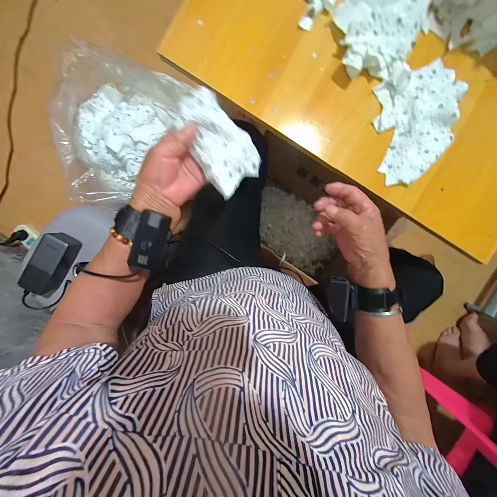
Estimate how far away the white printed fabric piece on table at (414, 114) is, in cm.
31.8
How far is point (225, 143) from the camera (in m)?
0.278
